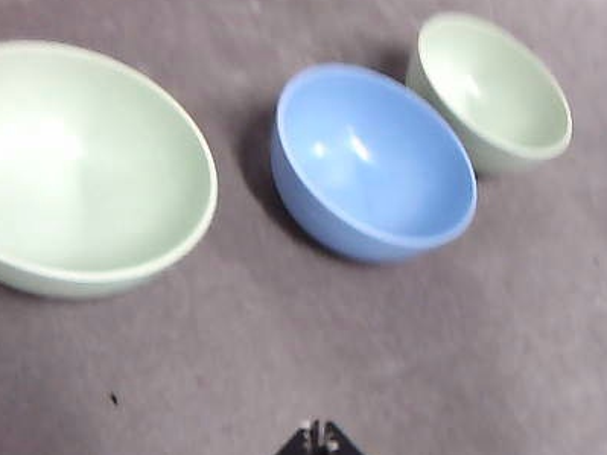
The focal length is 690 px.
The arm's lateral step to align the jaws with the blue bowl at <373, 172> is 3.8 cm right.
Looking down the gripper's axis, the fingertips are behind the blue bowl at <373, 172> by 36.2 cm.
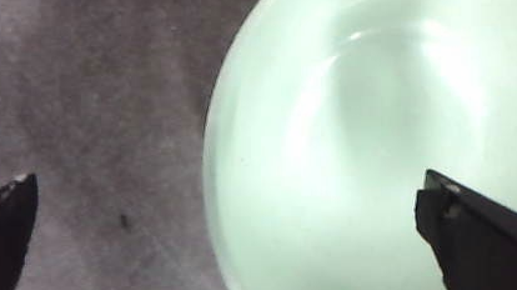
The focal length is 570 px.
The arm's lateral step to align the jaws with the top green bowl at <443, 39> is 7.4 cm right.
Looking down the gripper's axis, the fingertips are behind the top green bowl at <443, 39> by 7.5 cm.
